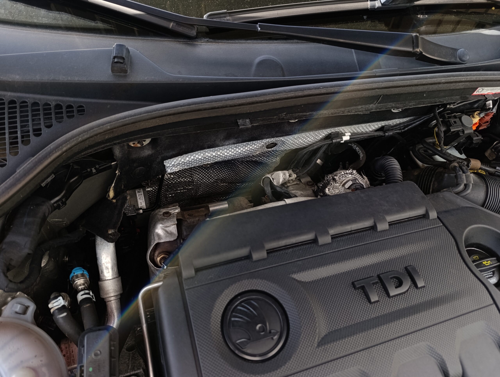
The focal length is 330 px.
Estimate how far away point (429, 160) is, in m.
0.644
